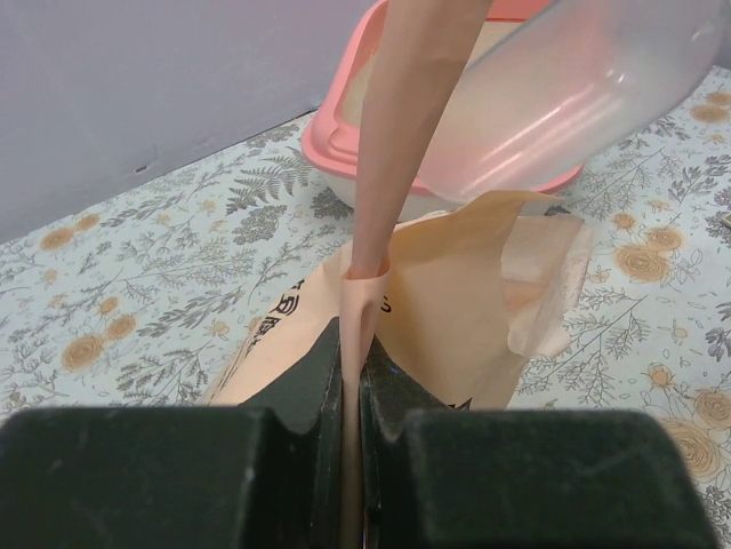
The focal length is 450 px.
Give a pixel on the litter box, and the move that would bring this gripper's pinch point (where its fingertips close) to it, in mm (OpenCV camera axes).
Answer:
(334, 128), offset (-21, -164, 288)

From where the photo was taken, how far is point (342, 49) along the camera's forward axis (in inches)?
26.51

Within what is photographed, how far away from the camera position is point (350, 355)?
0.103 meters

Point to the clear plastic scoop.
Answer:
(570, 97)

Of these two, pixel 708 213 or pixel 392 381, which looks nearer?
pixel 392 381

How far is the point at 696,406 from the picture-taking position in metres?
0.320

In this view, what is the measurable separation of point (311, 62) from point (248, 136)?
0.472 feet

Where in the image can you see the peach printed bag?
[457,304]

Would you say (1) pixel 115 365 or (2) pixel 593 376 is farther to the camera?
(1) pixel 115 365

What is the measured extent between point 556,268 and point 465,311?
0.071 meters

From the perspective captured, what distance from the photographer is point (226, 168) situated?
601mm

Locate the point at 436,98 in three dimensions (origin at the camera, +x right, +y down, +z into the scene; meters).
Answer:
(0.015, -0.033, 0.083)

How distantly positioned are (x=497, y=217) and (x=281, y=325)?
0.075 meters

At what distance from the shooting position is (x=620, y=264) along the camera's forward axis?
0.411m

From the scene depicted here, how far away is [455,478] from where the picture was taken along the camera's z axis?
0.034m

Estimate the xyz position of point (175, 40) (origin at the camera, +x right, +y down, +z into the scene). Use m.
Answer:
(-0.226, -0.296, 0.552)

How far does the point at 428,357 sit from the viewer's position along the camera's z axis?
13.8 centimetres

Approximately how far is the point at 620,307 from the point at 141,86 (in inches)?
23.51

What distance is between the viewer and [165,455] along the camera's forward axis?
0.103 ft
